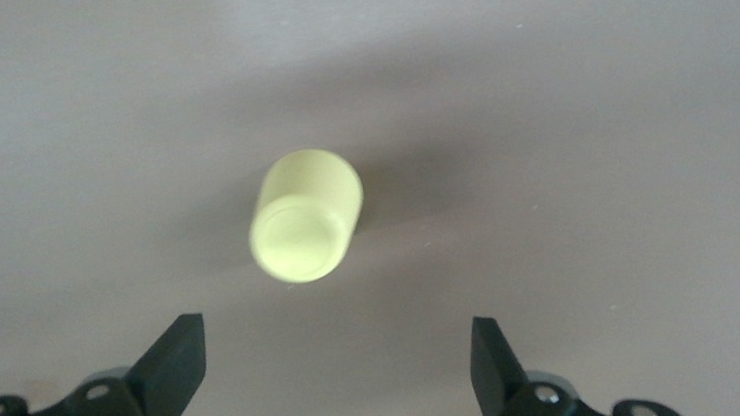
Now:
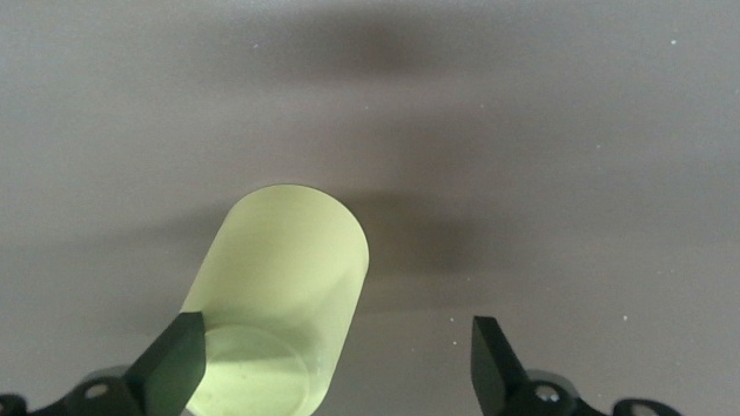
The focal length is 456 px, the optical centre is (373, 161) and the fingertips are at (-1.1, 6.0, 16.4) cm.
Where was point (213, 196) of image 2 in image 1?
[250, 170]
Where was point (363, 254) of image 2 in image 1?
[362, 192]
